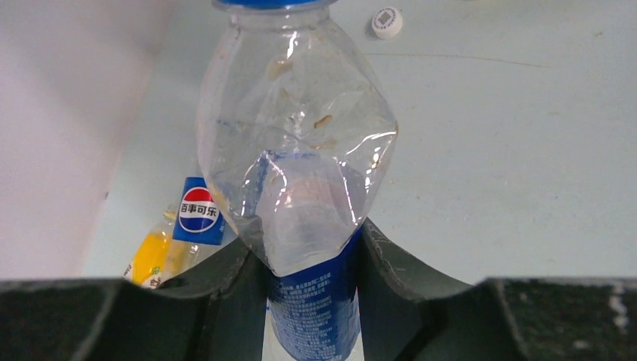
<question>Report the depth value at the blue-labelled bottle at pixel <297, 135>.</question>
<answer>9.7cm</answer>
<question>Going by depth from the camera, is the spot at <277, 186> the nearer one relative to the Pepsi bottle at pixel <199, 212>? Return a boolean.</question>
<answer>true</answer>
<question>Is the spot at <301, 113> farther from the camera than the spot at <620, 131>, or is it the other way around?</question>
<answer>the spot at <620, 131></answer>
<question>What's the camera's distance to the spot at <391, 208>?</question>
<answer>30.4cm</answer>
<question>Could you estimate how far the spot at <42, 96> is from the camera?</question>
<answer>50.1cm</answer>
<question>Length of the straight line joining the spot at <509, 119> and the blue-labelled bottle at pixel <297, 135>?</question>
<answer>23.7cm</answer>
